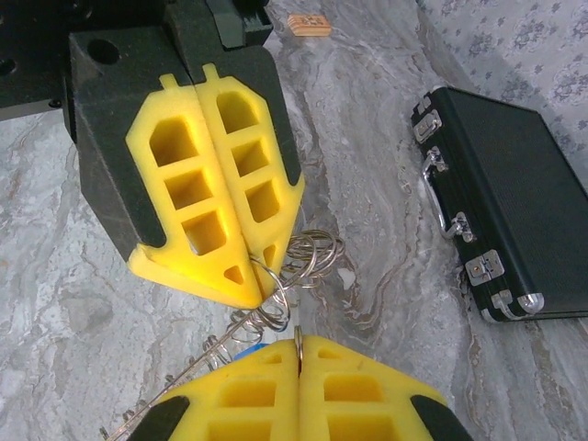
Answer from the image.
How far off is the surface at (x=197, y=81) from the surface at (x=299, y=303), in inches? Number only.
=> 10.0
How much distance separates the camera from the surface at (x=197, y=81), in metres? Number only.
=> 0.088
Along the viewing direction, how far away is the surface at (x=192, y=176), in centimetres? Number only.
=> 9.1
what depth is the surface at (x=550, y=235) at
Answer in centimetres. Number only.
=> 38.5
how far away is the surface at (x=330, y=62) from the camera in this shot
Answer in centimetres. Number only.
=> 51.3
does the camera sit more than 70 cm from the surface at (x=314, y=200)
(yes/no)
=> No.
